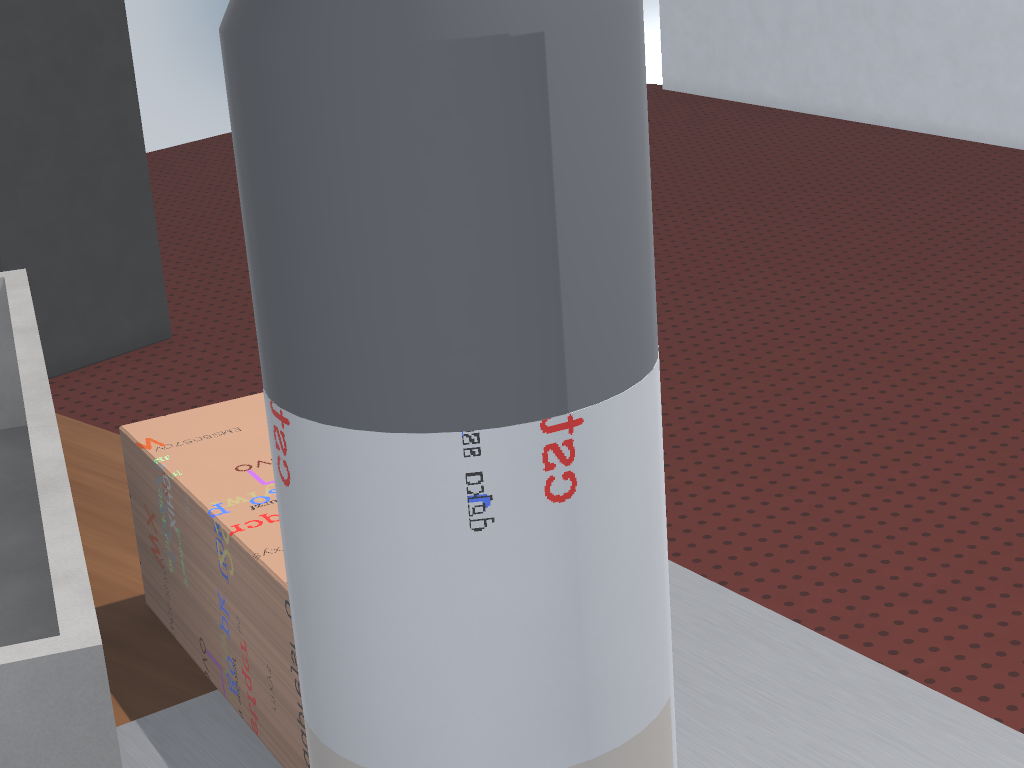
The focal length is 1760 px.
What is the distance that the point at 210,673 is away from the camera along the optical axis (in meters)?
0.580

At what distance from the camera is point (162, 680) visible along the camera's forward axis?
23.22 inches

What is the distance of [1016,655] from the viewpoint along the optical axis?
7.080ft

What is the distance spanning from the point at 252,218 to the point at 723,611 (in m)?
0.296

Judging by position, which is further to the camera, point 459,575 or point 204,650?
point 204,650

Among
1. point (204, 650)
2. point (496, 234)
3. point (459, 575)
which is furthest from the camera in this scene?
point (204, 650)

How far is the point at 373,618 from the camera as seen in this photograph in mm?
370

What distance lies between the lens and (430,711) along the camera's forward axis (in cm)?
37.3

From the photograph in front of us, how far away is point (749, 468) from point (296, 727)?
230.7 cm

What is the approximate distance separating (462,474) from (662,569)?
2.51 inches

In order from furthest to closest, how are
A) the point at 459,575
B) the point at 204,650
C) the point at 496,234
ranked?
the point at 204,650 > the point at 459,575 > the point at 496,234

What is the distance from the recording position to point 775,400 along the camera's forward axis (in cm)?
304.8

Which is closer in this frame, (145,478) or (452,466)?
(452,466)

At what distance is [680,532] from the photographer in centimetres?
256.4

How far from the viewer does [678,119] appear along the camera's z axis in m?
5.404

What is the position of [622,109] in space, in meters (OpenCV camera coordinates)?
(0.022, -0.055, 0.350)

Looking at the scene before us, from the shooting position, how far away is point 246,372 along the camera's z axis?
3.394m

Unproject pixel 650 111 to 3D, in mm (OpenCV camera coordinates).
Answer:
(437, -859, 5554)

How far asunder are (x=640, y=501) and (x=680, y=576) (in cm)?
26.0

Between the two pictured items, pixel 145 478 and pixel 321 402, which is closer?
pixel 321 402

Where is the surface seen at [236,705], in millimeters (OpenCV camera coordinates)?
(-88, 102, 560)

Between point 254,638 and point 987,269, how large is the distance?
3359 mm

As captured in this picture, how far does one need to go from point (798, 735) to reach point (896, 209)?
3809 mm
